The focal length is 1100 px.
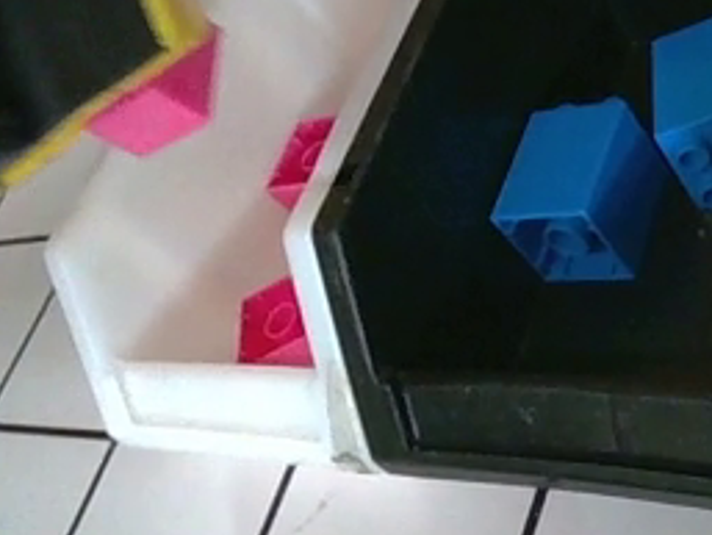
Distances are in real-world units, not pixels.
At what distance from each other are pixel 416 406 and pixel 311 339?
3.4 cm

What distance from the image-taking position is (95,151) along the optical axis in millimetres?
587

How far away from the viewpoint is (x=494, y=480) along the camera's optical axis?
0.871ft

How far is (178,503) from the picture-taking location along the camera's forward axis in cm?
38.5

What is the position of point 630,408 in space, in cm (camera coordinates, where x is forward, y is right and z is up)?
(23.1, 5.9, -3.0)

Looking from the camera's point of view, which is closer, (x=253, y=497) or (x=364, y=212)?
(x=364, y=212)

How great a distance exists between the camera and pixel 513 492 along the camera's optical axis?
0.962ft

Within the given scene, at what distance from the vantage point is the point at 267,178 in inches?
16.44

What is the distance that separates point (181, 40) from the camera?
0.980 ft

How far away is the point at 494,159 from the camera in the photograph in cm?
31.5

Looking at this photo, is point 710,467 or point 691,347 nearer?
point 710,467

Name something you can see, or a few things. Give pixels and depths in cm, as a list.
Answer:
- black tray (597, 433): 23.9 cm
- pink brick (159, 95): 30.4 cm

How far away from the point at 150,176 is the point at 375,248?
12.7 cm

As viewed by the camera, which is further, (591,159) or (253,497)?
(253,497)

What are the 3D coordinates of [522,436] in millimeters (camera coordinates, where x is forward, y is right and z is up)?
(255, 39, -40)

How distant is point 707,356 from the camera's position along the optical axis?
0.274 meters

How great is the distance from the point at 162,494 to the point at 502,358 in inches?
5.68

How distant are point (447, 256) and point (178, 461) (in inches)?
5.86
